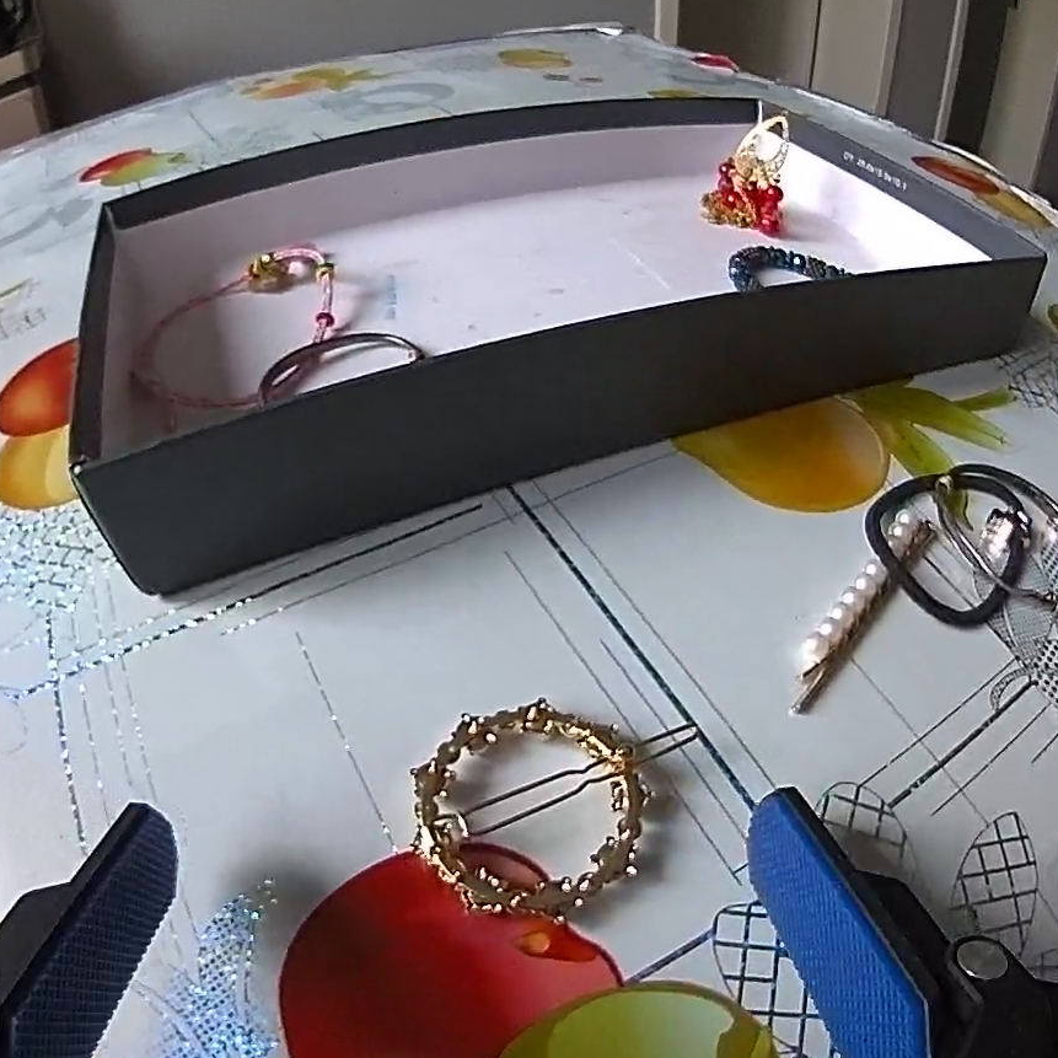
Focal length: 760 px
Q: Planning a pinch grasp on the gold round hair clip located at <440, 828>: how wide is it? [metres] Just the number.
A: 0.039
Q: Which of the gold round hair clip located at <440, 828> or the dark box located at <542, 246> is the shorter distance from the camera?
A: gold round hair clip
